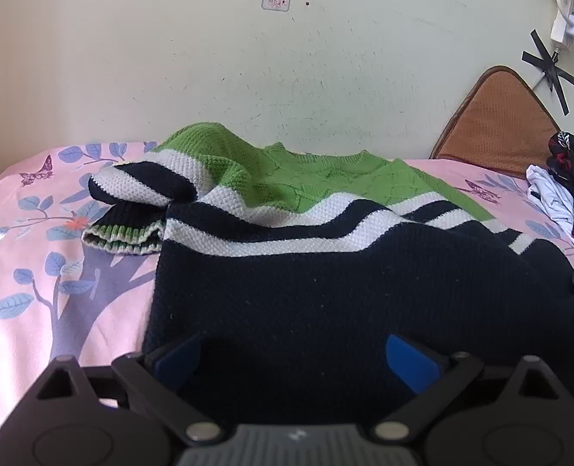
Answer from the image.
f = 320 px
the surface at (273, 52) distance from lens: 14.3 inches.
which farther the wall near (203, 74) vs the surface at (168, 234): The wall near (203, 74).
the pink bed sheet near (32, 267) distance to camera: 7.4 inches.
